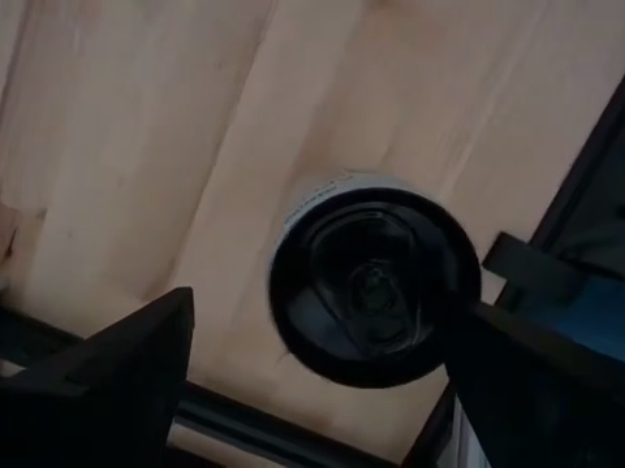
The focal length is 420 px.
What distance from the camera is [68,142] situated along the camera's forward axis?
0.253m

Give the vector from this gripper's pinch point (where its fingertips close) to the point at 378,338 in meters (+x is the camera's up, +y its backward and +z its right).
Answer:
(-0.008, -0.007, 0.016)

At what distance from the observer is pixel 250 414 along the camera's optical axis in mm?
289

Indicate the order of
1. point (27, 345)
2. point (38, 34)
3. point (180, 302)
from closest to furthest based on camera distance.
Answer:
1. point (180, 302)
2. point (38, 34)
3. point (27, 345)

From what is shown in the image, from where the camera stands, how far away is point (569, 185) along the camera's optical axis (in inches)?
10.37

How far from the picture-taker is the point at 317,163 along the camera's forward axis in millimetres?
258

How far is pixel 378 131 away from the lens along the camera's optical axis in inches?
10.04

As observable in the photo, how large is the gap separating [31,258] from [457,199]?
0.279m

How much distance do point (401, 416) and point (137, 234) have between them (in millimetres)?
219

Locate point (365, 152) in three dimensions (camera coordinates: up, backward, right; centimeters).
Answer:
(4.9, -25.7, 3.1)

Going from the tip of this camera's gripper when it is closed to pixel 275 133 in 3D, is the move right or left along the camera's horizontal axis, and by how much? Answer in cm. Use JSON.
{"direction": "left", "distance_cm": 2.5}

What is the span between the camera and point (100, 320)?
27.8cm

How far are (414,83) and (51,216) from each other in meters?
0.242

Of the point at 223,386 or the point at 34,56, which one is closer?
the point at 34,56

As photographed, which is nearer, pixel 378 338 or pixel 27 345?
pixel 378 338

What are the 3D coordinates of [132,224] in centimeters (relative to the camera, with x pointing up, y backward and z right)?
(0.6, -26.5, -11.7)

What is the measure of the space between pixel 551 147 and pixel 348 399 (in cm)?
20.5

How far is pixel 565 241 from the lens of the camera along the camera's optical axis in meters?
0.269

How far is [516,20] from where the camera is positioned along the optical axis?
0.798 ft

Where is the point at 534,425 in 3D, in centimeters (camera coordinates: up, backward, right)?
(-3.3, -7.4, 3.8)

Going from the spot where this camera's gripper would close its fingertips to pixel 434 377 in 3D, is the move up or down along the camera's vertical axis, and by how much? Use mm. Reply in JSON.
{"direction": "down", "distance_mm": 77}

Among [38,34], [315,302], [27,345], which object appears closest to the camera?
[315,302]

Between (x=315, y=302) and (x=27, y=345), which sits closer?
(x=315, y=302)

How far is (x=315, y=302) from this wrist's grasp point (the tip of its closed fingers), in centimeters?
0.7

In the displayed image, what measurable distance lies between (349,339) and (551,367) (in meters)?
0.056

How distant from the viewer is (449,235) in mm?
111
